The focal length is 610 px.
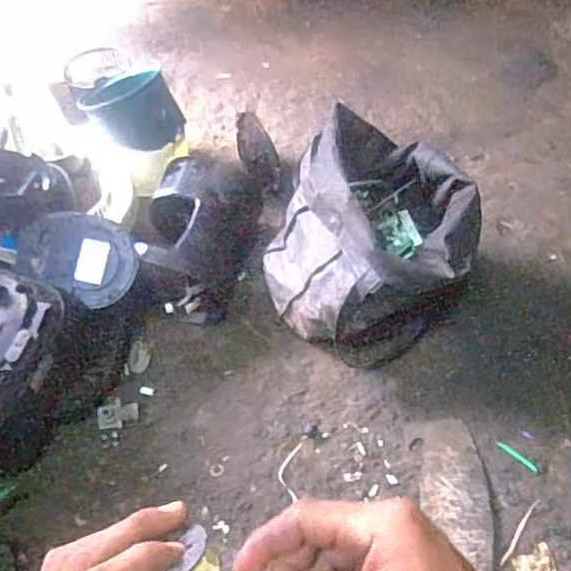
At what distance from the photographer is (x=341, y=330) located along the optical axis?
91.1cm

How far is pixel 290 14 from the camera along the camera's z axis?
1641 millimetres

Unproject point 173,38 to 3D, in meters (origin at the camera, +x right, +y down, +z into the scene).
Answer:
(-0.279, -0.624, 1.622)

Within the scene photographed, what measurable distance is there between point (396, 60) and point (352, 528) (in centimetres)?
142.9

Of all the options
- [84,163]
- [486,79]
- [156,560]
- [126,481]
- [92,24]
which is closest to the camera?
[156,560]

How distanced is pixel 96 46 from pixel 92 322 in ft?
2.910

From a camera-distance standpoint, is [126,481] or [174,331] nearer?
[126,481]

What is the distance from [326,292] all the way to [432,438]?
278mm

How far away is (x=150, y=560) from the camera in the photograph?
0.277 meters

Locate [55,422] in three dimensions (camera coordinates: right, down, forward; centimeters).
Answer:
(-33.5, 20.2, 91.1)

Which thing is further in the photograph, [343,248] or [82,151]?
[82,151]

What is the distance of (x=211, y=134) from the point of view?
137.8 centimetres

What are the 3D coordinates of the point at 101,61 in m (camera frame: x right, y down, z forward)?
(-0.430, -0.526, 1.520)

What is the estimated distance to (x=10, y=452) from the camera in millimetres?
862

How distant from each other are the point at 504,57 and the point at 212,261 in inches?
37.29

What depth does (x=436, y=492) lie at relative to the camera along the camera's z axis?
2.791ft

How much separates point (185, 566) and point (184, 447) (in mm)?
674

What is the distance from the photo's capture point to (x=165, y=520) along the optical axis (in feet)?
0.994

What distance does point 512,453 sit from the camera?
88.3 cm

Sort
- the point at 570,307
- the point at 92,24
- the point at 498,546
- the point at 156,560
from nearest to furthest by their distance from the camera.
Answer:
the point at 156,560 → the point at 498,546 → the point at 570,307 → the point at 92,24

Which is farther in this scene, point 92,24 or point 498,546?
point 92,24

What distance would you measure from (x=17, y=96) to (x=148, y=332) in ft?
2.266

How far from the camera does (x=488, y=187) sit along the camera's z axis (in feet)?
4.099
